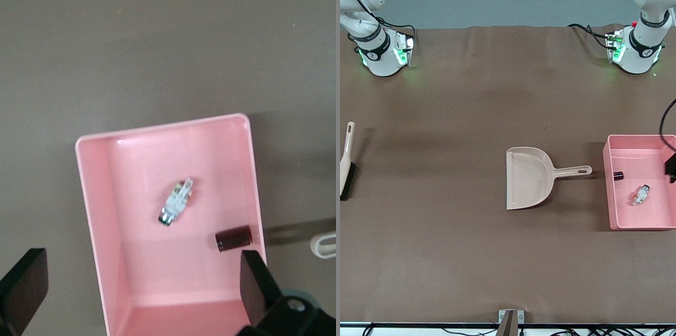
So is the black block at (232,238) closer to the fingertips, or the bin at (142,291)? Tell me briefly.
It's the black block.
